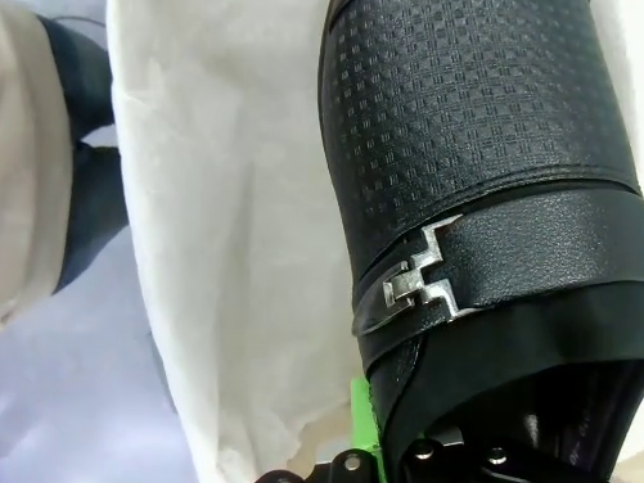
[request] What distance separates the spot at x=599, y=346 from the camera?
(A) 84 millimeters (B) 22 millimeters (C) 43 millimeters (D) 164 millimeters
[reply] A
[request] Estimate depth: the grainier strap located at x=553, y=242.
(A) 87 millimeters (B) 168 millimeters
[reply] A
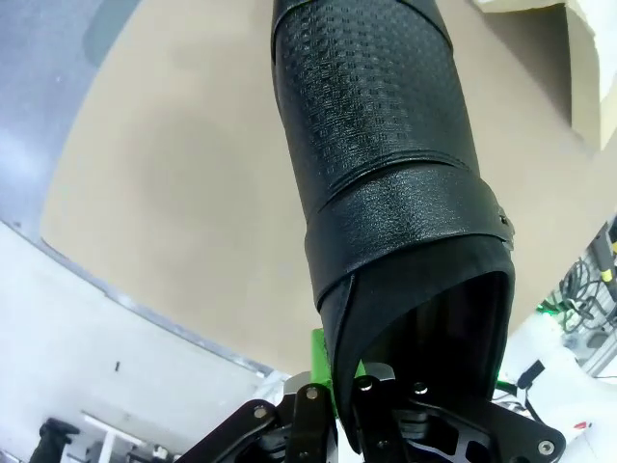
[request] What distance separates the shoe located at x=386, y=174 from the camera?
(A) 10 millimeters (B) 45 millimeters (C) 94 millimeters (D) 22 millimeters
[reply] C
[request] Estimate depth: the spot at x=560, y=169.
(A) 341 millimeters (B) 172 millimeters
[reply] A
